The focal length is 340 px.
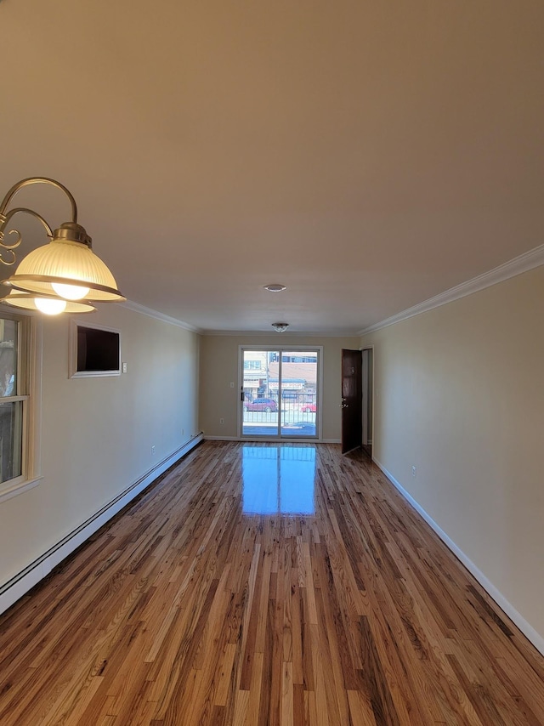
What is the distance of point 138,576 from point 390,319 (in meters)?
4.22

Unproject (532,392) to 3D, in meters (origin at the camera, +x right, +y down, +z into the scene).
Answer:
(1.61, 0.18, 2.09)

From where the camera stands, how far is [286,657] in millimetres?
1897

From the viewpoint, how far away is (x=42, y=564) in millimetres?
2547

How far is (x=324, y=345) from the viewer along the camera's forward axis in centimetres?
716

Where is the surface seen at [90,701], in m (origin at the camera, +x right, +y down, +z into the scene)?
(-0.88, 1.64, 1.63)

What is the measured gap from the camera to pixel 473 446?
8.95 ft

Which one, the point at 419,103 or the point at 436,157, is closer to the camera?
the point at 419,103

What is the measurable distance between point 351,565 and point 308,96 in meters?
3.09

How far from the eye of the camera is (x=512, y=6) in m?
0.65

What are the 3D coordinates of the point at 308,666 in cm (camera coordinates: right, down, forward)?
(20, 166, 184)

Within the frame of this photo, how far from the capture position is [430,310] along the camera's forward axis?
12.0 ft

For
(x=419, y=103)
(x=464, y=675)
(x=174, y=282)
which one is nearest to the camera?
(x=419, y=103)

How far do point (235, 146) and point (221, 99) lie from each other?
176 mm

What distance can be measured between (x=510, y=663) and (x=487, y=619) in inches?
13.6

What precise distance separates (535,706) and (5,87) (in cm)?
321

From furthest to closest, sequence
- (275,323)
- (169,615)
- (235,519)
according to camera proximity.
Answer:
(275,323)
(235,519)
(169,615)

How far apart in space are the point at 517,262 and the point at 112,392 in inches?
148

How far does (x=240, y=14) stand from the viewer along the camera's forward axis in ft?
2.25

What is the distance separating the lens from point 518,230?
1680 millimetres

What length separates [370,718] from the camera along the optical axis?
1.57 m

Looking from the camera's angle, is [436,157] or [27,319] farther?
[27,319]

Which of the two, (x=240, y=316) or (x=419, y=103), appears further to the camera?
(x=240, y=316)
